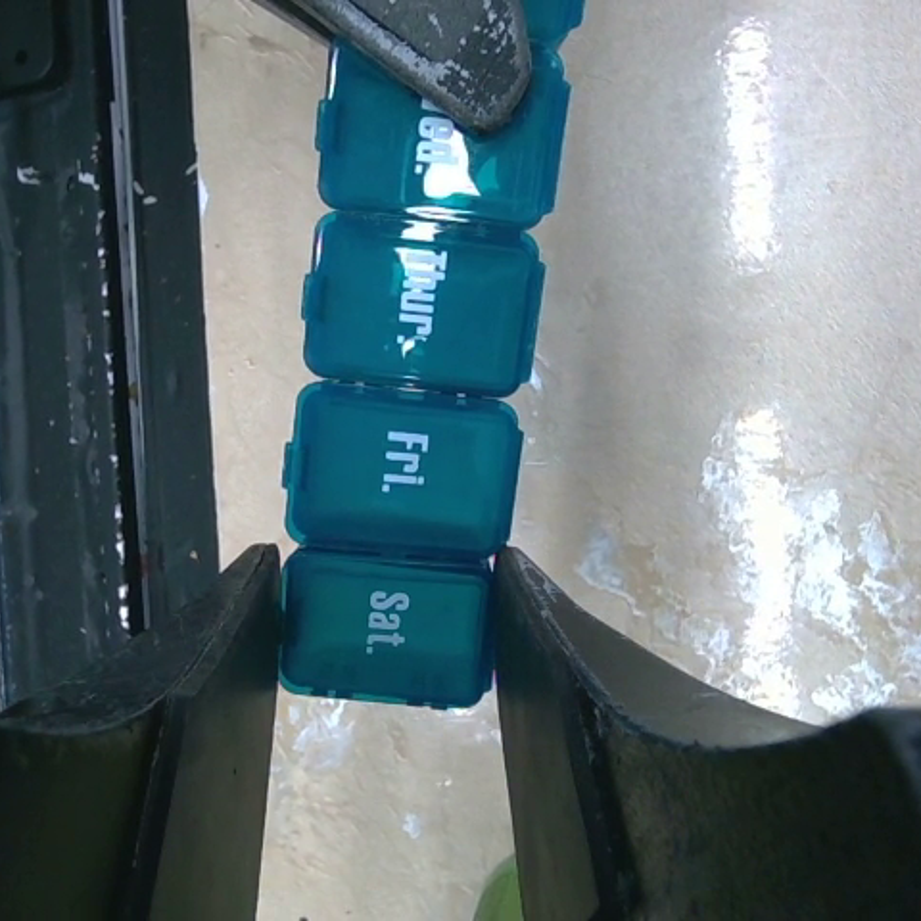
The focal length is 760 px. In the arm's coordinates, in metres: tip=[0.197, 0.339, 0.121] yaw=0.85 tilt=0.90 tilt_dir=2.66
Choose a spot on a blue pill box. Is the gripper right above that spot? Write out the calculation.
Blue pill box: at (388, 632)
Spot straight below the gripper: (389, 563)
Offset right in the image ≈ 0.005 m
Offset up in the image ≈ -0.010 m
Image right, in the arm's axes = (cos(yaw), sin(yaw)) = (cos(0.85), sin(0.85)) = (0.660, 0.751)
Image up, in the arm's axes = (-sin(yaw), cos(yaw)) = (-0.751, 0.660)
Move = offset right * image right + offset up * image up = 0.005 * (0.660, 0.751) + (-0.010) * (-0.751, 0.660) = (0.011, -0.003) m
New position = tip + move = (0.197, 0.339) + (0.011, -0.003) = (0.208, 0.336) m
Distance to move = sqrt(0.011^2 + (-0.003)^2) = 0.011 m
Lined up (within 0.02 m)? 0.011 < 0.02, so yes
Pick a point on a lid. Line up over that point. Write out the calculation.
Lid: at (426, 306)
Spot straight below the gripper: (389, 563)
Offset right in the image ≈ 0.013 m
Offset up in the image ≈ 0.046 m
Image right, in the arm's axes = (cos(yaw), sin(yaw)) = (cos(0.85), sin(0.85)) = (0.660, 0.751)
Image up, in the arm's axes = (-sin(yaw), cos(yaw)) = (-0.751, 0.660)
Move = offset right * image right + offset up * image up = 0.013 * (0.660, 0.751) + 0.046 * (-0.751, 0.660) = (-0.026, 0.040) m
New position = tip + move = (0.197, 0.339) + (-0.026, 0.040) = (0.171, 0.379) m
Distance to move = sqrt((-0.026)^2 + 0.040^2) = 0.048 m
Lined up before the move (within 0.02 m)? 0.048 >= 0.02, so no
